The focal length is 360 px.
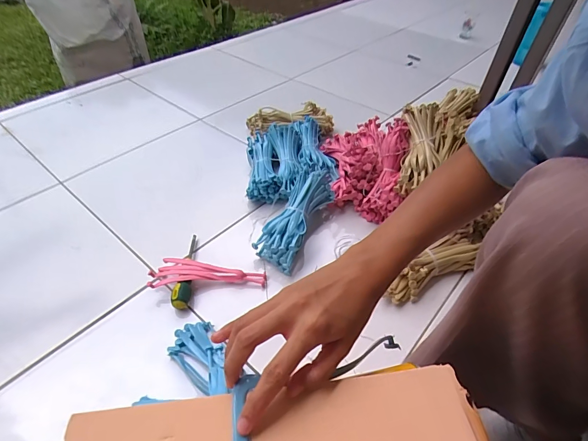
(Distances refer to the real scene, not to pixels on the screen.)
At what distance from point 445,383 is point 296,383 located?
0.109 metres

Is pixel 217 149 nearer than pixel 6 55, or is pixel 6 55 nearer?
pixel 217 149

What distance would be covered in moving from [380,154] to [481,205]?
383 mm

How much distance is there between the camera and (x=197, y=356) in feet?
1.695

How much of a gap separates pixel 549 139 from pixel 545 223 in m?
0.093

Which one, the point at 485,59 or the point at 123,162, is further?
the point at 485,59

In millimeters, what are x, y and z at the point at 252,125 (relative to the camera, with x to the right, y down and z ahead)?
(-107, -246, 922)

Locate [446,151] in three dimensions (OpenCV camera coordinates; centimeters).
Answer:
(27.5, -12.3, 63.8)

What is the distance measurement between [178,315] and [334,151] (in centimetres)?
48.5

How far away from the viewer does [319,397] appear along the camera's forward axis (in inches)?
10.13

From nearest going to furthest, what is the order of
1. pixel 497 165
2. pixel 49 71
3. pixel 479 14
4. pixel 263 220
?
pixel 497 165 → pixel 263 220 → pixel 479 14 → pixel 49 71

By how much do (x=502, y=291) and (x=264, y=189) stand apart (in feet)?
1.708

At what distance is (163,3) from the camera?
7.217 feet

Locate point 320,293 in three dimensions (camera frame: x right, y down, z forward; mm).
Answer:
(20, 57, 276)

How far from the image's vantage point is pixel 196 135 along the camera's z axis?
91.7 centimetres

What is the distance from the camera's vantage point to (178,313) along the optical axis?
0.573 metres

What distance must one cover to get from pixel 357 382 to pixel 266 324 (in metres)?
0.082

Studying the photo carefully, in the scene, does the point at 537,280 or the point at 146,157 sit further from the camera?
the point at 146,157

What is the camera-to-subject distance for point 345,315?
0.890 feet

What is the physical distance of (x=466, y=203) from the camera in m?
0.339

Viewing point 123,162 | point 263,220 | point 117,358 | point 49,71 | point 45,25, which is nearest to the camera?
point 117,358

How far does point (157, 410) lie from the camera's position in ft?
0.815

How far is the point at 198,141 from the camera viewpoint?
0.929 m
